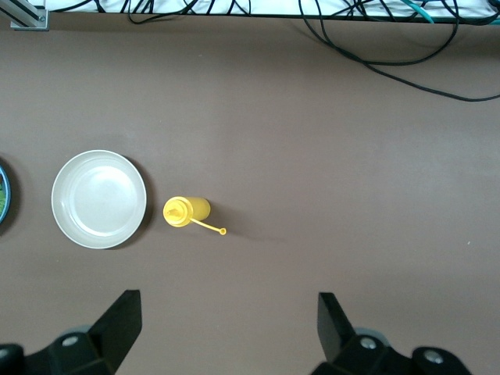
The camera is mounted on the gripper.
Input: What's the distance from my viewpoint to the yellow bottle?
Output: 466 millimetres
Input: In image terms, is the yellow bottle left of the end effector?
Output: yes
